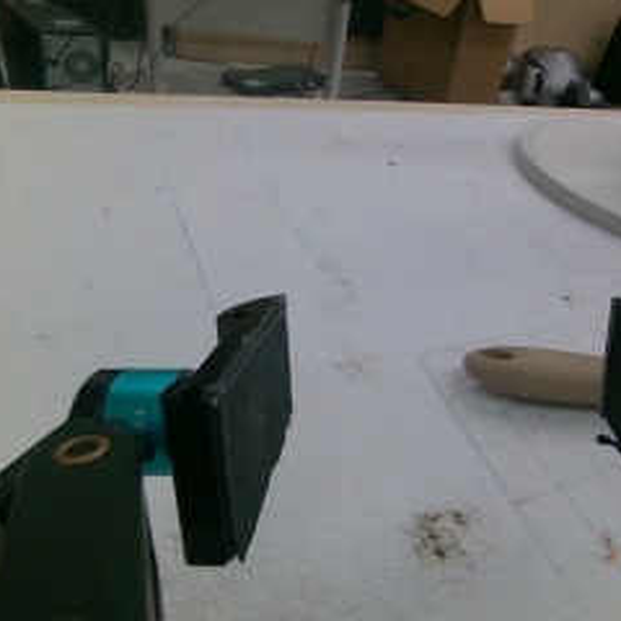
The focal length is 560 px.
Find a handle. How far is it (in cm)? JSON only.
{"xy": [539, 373], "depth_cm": 21.5}
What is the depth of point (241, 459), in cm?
7.7
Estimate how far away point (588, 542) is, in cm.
17.9
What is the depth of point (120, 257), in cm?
24.6
